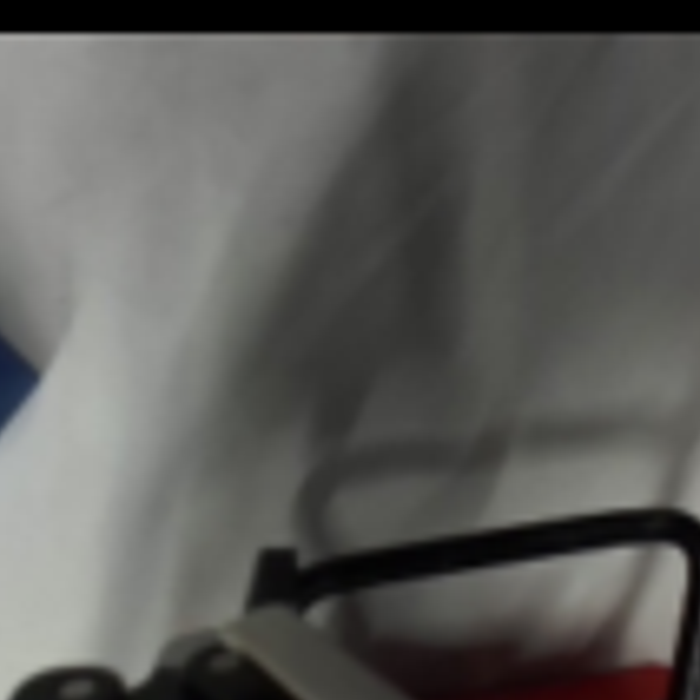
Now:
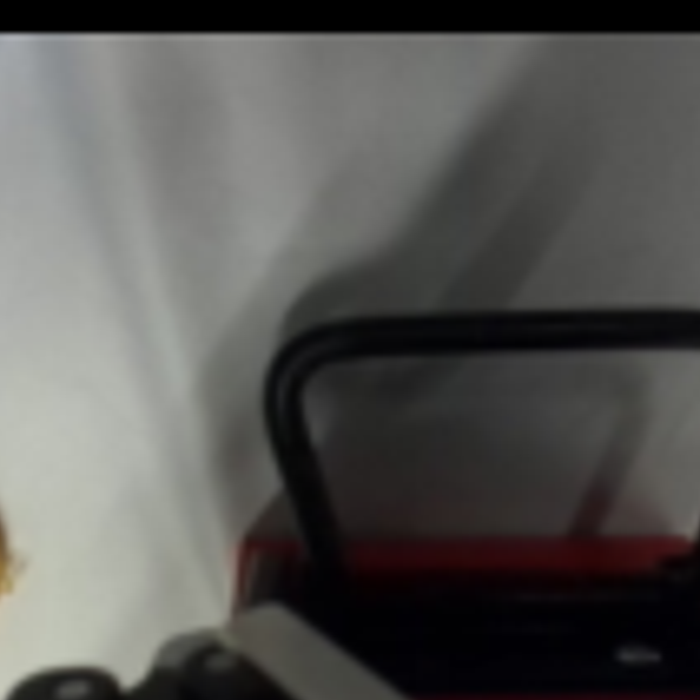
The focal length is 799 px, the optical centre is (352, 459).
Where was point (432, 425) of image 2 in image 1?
[437, 649]
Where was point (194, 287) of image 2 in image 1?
[217, 575]
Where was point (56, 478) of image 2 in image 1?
out of view
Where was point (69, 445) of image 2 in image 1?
out of view
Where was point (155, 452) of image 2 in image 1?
out of view
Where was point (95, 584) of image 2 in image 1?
out of view
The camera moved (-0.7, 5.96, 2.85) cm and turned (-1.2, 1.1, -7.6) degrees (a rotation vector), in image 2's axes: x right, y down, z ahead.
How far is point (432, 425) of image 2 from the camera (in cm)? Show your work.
Match in image 1: (437, 649)
Lens distortion: small
Without the rotation = (437, 649) rotated by (1.2, -1.1, 7.6) degrees = (397, 640)
Parallax in y = 640 - 425 = 215 px
Pixels from centre = 640 - 459 = 181 px
Depth = (focal length * move down - pixels from centre * move ahead) / parallax = (799 * 5.96 - 181 * 2.85) / 215 = (4762.04 - 515.85) / 215 = 4246.19 / 215 = 19.7 cm
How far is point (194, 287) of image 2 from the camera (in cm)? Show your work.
Match in image 1: (217, 575)
Lens distortion: small
Without the rotation = (217, 575) rotated by (1.2, -1.1, 7.6) degrees = (188, 539)
Parallax in y = 539 - 287 = 252 px
Pixels from centre = 539 - 459 = 80 px
Depth = (focal length * move down - pixels from centre * move ahead) / parallax = (799 * 5.96 - 80 * 2.85) / 252 = (4762.04 - 228) / 252 = 4534.04 / 252 = 18.0 cm
